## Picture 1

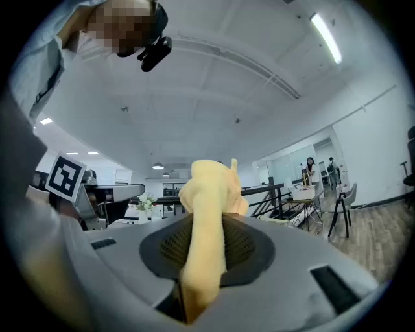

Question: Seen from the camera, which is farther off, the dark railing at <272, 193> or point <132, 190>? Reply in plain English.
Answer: Of the dark railing at <272, 193> and point <132, 190>, the more distant from the viewpoint is the dark railing at <272, 193>.

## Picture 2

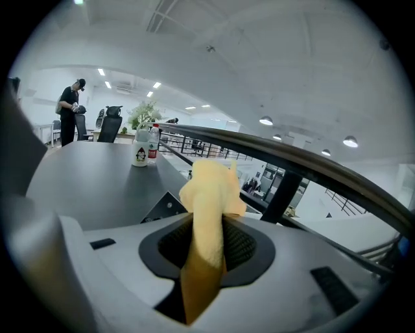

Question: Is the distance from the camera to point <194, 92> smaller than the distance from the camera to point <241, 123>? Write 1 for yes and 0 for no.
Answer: 1

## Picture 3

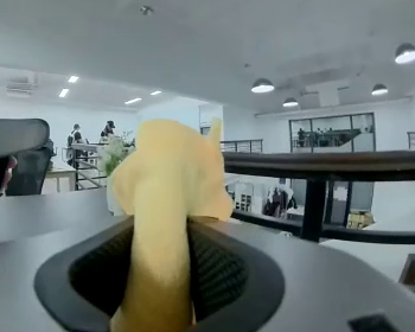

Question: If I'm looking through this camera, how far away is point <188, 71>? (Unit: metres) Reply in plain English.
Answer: Point <188, 71> has a depth from the camera of 3.6 m.

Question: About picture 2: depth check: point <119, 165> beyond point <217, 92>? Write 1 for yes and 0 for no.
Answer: 0

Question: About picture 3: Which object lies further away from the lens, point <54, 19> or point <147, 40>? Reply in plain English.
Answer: Between point <54, 19> and point <147, 40>, the one lying at greater depth is point <147, 40>.

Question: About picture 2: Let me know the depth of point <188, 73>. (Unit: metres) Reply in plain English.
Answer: The camera sees point <188, 73> at a depth of 2.1 m.

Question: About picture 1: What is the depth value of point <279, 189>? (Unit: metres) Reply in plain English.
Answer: The depth of point <279, 189> is 1.6 m.

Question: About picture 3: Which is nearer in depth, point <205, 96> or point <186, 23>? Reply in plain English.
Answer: Between point <186, 23> and point <205, 96>, the nearer to the camera turns out to be point <186, 23>.

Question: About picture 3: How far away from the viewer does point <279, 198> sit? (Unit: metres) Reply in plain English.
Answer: Seen from the camera, point <279, 198> lies at a depth of 7.8 m.

